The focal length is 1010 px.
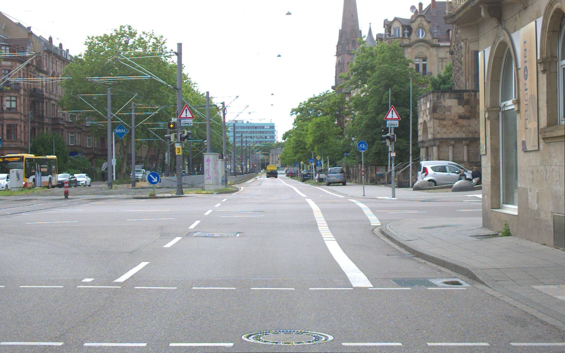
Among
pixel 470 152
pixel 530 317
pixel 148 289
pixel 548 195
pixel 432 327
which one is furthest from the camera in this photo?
pixel 470 152

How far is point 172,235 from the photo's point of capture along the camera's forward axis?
874 inches

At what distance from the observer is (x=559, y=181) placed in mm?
16492

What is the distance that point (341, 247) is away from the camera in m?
20.0

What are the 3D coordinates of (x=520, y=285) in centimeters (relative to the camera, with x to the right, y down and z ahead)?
(298, 139, 1253)

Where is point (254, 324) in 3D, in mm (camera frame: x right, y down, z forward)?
(-241, 1407, 9403)

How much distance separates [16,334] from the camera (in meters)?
8.76

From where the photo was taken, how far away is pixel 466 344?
8.44m

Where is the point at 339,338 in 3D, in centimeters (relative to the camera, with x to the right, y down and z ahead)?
(51, 140, 862)

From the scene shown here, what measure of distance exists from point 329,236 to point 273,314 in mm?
12507

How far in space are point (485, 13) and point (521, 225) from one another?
472cm

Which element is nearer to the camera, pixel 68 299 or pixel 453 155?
pixel 68 299

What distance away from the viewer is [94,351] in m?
8.00

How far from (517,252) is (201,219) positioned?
506 inches

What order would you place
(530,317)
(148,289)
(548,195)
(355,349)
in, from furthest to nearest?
1. (548,195)
2. (148,289)
3. (530,317)
4. (355,349)

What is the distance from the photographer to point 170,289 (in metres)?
12.3

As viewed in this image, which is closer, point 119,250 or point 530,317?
point 530,317

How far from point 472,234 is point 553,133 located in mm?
4553

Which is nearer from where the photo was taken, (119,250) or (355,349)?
(355,349)

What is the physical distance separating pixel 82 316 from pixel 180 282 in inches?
125

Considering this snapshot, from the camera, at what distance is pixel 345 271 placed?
1460 centimetres

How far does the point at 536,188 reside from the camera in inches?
709

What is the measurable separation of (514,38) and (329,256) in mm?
5779
